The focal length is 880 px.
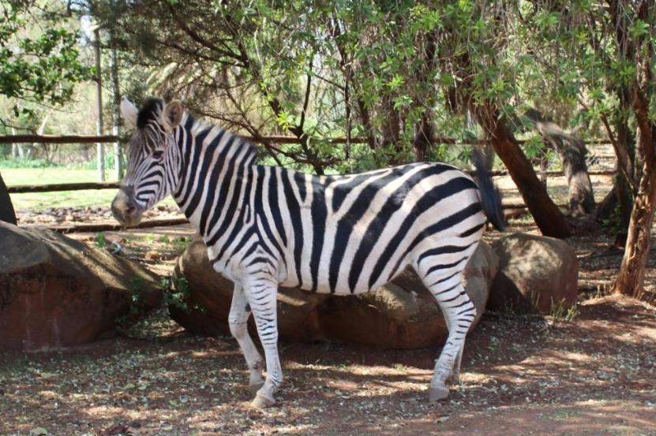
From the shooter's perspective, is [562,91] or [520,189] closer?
[562,91]

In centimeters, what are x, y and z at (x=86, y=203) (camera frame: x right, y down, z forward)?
(-522, -31, 1882)

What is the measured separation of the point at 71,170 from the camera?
34119mm

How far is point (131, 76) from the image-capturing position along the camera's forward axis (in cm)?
1062

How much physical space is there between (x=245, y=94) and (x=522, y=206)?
22.4ft

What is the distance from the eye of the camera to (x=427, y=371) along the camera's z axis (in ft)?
23.8

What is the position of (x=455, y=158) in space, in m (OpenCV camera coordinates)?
(1.28, -0.60, 8.95)

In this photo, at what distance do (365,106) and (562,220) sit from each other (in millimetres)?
6744

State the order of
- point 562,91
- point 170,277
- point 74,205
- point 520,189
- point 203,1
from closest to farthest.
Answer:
1. point 562,91
2. point 170,277
3. point 203,1
4. point 520,189
5. point 74,205

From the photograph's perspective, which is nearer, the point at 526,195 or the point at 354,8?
the point at 354,8

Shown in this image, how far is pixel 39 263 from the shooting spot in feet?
22.8

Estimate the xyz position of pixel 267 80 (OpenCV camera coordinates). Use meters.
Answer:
(-0.46, -1.03, 6.60)

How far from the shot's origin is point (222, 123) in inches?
411

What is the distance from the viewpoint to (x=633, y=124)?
10.6 meters

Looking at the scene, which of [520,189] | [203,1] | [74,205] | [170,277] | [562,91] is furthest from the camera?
[74,205]

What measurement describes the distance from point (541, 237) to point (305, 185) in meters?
3.22

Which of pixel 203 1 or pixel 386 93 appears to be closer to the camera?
pixel 386 93

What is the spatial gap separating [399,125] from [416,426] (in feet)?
12.5

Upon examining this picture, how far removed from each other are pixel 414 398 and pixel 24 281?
3.19 metres

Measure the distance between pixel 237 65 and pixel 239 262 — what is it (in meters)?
4.68

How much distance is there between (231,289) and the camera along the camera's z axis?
7.39 meters

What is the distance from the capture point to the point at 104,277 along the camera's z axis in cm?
742

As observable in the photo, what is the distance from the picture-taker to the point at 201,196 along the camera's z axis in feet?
21.4
